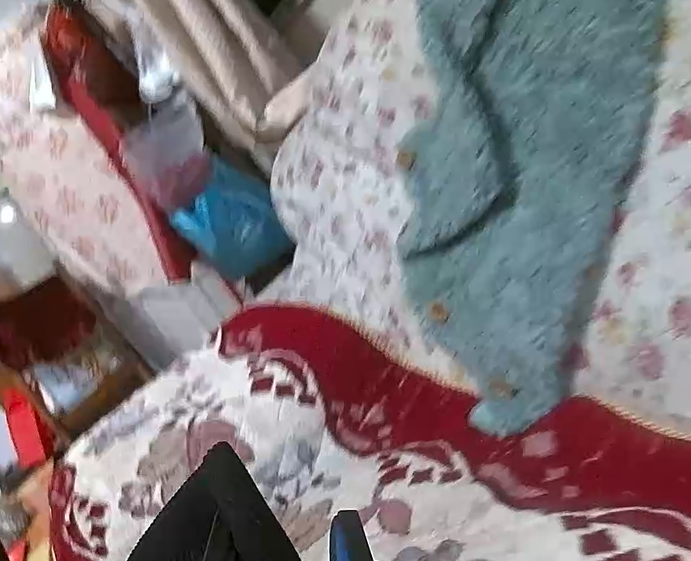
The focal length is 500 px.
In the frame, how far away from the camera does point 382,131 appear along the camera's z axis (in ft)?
2.104

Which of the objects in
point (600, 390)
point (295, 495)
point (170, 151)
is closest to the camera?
point (600, 390)

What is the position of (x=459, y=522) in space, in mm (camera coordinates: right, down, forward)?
(87, 168, 324)

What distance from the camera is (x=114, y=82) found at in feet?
3.779

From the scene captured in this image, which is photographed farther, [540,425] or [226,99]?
[226,99]

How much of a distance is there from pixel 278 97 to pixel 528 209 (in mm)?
646

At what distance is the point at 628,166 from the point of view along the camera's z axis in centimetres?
35.6

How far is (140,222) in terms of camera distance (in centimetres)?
142.5

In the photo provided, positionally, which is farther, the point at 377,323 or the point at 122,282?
the point at 122,282

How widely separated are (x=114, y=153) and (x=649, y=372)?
116.5 cm

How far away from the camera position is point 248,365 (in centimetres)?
65.7

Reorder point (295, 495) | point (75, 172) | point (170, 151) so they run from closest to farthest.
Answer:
point (295, 495), point (170, 151), point (75, 172)

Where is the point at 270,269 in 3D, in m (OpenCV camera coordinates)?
(-0.178, -0.027, 1.205)

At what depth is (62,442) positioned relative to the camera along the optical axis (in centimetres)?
131.6

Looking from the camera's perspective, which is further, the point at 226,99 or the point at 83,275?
the point at 83,275

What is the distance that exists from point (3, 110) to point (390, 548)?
68.05 inches

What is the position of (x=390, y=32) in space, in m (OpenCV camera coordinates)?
(0.063, -0.311, 0.566)

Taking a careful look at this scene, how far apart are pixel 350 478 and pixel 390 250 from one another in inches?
11.63

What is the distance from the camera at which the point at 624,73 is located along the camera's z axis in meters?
0.339

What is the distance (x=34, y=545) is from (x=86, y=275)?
1009 mm

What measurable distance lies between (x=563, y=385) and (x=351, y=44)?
1.632 ft

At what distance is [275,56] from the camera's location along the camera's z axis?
986 mm

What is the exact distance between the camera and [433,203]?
20.97 inches
